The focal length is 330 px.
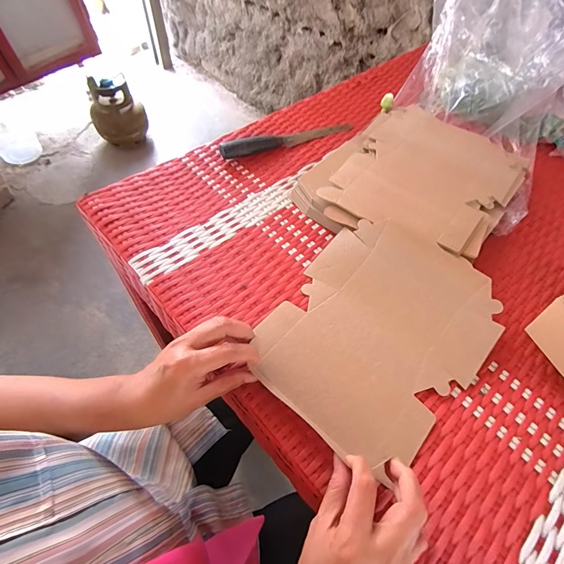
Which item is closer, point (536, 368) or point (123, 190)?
point (536, 368)

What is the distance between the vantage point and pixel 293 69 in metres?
1.603

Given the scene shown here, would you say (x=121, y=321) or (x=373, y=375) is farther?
(x=121, y=321)

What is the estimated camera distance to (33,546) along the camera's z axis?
20.8cm

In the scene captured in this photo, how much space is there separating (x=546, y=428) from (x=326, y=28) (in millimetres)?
1612

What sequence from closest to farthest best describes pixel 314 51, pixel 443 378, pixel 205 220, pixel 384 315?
pixel 443 378 → pixel 384 315 → pixel 205 220 → pixel 314 51

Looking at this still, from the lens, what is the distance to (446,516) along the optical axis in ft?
0.935

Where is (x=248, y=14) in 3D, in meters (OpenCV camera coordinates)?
(-0.164, -1.317, 1.624)

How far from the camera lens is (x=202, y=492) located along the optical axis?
403 mm

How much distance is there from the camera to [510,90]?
590 millimetres

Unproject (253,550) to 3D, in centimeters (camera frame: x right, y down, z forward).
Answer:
(-3.5, 33.2, 40.8)

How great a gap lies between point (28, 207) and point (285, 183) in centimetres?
139.2

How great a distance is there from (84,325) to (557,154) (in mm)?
1363

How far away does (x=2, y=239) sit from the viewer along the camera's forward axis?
1.328 meters

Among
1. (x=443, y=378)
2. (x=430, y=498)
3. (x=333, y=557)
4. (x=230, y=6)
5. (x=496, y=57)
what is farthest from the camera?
(x=230, y=6)

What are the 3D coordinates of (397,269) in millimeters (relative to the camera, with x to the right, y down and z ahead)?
(143, -15, 408)

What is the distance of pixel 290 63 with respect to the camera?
62.37 inches

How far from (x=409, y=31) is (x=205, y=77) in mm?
1350

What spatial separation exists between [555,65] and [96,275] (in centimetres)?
142.5

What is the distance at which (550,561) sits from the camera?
273mm

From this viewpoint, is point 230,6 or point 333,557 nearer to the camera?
point 333,557

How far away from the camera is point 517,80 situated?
1.907ft

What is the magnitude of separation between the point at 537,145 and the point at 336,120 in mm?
359
